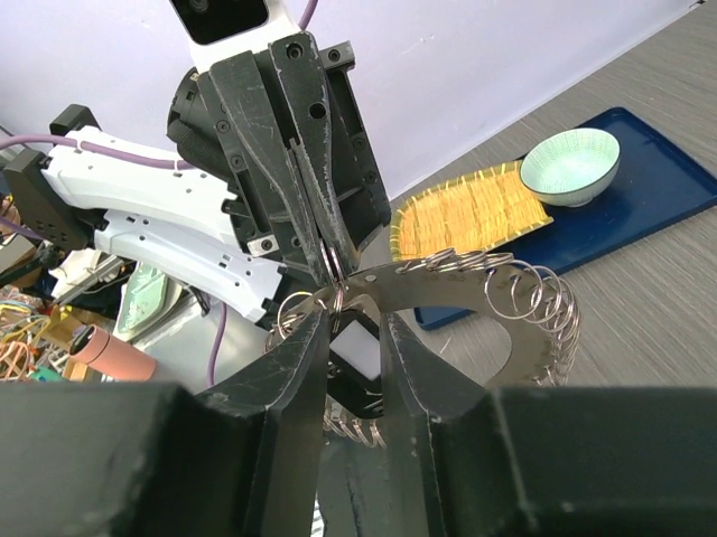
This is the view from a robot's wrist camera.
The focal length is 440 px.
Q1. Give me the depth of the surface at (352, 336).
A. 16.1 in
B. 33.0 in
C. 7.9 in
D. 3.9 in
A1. C. 7.9 in

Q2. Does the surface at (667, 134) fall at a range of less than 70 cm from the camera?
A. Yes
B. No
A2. A. Yes

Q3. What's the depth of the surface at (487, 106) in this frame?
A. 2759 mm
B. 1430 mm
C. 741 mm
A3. C. 741 mm

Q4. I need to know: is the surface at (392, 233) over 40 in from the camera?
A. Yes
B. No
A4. B. No

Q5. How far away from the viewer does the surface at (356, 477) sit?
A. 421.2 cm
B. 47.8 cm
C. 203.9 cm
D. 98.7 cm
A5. B. 47.8 cm

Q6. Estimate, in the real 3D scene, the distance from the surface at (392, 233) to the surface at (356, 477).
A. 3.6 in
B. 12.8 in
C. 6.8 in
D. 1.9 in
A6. B. 12.8 in

